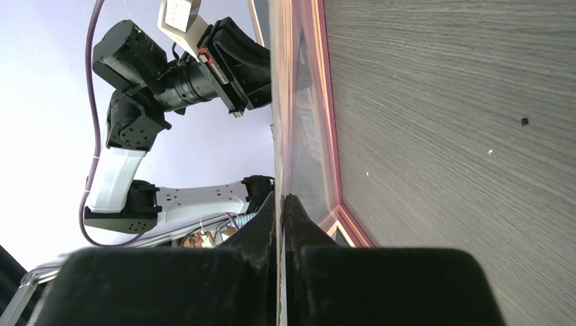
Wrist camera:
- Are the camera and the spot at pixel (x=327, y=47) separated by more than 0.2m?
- yes
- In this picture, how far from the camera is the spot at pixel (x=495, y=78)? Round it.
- ~0.14m
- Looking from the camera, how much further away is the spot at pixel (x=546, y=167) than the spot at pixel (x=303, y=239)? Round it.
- ~0.05m
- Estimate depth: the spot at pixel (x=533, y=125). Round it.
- ~0.13m
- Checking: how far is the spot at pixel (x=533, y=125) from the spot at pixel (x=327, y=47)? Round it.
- ~0.24m
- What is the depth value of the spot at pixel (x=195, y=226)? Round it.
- ~1.00m
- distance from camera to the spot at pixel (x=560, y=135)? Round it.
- ~0.12m
